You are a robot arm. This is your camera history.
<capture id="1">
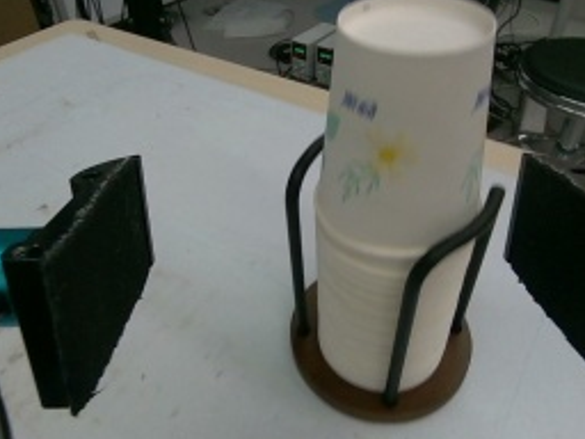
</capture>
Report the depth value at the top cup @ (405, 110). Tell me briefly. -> About 161 millimetres from the camera.
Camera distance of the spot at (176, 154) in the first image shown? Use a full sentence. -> The camera is 458 millimetres from the spot at (176, 154) in the first image shown.
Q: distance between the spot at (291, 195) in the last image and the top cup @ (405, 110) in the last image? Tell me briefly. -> The distance is about 81 millimetres.
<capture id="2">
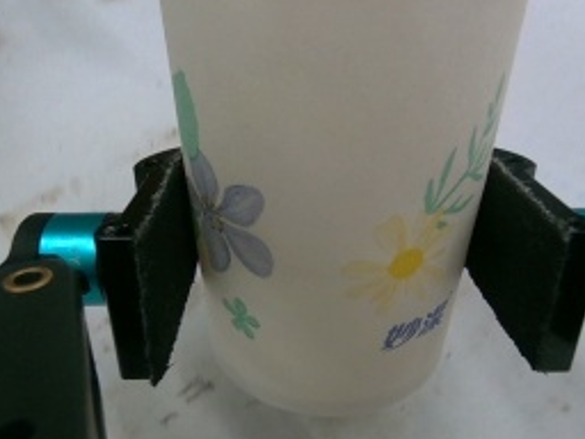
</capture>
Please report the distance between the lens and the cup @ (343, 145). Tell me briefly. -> Roughly 61 millimetres.
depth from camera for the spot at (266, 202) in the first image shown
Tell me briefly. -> Somewhere near 403 millimetres.
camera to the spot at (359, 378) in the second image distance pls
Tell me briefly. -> Somewhere near 84 millimetres.
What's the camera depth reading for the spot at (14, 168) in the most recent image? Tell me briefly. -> Somewhere near 194 millimetres.
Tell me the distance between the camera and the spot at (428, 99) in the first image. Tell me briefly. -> It's 158 millimetres away.
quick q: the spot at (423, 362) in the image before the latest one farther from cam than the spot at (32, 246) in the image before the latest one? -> Yes
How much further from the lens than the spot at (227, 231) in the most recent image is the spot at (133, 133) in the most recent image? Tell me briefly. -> by 131 millimetres
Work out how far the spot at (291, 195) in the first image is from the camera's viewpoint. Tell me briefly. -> Close to 229 millimetres.
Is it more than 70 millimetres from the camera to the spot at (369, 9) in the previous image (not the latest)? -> Yes
